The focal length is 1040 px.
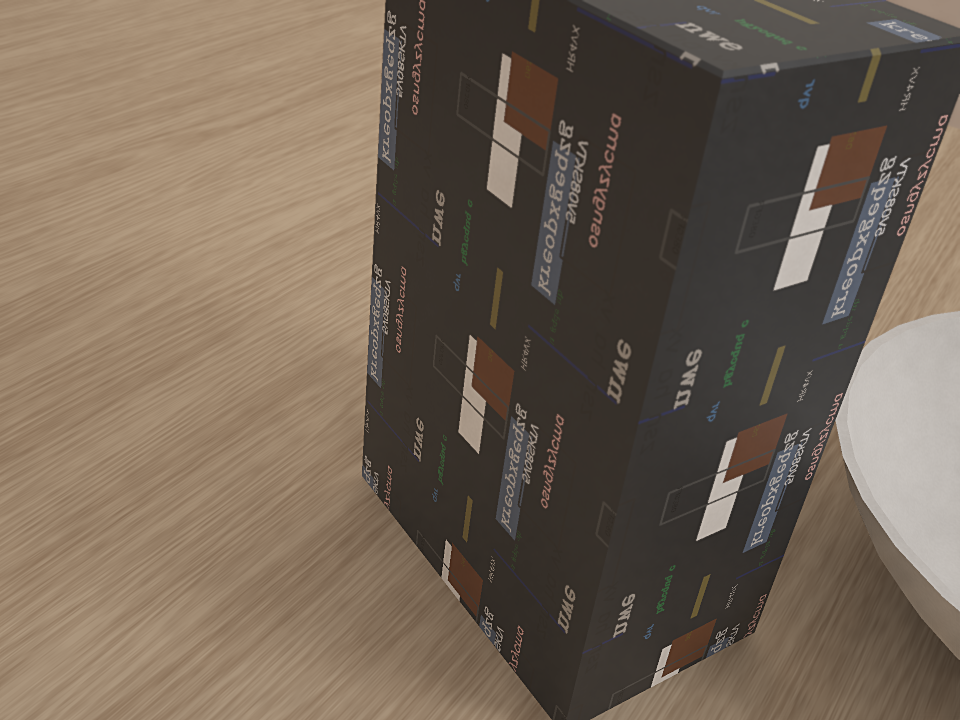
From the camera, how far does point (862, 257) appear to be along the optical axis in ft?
0.643

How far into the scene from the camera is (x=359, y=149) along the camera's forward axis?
48.5cm

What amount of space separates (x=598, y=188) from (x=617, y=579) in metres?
0.081

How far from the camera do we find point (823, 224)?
0.599ft

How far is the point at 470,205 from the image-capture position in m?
0.214

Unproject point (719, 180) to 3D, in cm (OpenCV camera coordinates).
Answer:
(3.7, -2.8, 16.0)

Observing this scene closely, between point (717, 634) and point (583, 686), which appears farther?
point (717, 634)

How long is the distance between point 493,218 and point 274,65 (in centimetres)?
39.6

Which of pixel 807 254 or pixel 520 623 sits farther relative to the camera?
pixel 520 623

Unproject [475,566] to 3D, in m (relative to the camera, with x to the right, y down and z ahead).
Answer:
(-0.001, 0.050, 0.252)

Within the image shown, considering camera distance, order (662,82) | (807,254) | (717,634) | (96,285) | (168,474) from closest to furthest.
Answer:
(662,82) → (807,254) → (717,634) → (168,474) → (96,285)

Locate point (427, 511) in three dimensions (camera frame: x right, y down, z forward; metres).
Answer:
(-0.014, 0.039, 0.268)

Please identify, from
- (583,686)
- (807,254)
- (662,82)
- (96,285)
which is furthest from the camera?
(96,285)

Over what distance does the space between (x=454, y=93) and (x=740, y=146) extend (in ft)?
0.230

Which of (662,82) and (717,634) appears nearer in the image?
(662,82)

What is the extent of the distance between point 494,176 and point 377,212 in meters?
0.054

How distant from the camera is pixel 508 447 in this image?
225mm

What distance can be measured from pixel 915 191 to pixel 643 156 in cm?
6.2

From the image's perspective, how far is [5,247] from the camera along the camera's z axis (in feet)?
1.256

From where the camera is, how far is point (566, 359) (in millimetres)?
198

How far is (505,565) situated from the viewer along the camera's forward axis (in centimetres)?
23.9

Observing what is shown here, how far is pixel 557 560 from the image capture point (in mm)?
219

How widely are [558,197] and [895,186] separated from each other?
0.202ft
